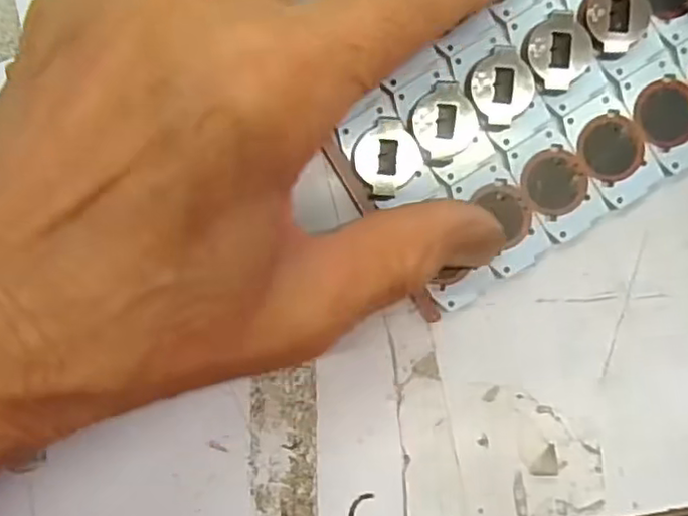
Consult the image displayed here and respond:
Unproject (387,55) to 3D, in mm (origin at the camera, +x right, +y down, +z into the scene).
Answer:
(8, -40, 126)

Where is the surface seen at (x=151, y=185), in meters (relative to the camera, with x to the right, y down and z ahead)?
(-0.035, -0.013, 0.109)

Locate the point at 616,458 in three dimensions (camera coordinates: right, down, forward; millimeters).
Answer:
(76, 57, 190)

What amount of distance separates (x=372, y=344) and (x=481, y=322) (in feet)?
0.102

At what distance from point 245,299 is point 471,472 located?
97mm

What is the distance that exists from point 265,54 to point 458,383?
0.113 metres

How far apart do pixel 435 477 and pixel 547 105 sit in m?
0.109

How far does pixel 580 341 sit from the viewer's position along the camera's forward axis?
187mm

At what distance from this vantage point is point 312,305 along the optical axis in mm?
136

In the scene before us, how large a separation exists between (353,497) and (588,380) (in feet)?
0.244

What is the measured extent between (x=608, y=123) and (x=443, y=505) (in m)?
0.116

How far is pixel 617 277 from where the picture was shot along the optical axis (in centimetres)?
18.8

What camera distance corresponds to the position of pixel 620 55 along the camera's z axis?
7.12 inches

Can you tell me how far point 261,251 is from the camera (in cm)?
12.3

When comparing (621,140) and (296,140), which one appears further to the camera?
(621,140)

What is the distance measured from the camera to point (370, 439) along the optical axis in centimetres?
17.9

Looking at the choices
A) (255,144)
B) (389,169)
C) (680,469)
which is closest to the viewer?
(255,144)

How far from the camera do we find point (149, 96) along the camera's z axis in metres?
0.107

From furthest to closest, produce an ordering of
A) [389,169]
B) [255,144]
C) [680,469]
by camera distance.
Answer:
[680,469] → [389,169] → [255,144]

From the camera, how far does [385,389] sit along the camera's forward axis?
0.180 m

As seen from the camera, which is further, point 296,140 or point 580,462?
point 580,462

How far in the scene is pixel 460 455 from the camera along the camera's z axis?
183 millimetres

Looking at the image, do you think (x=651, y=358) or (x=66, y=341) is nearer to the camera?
(x=66, y=341)
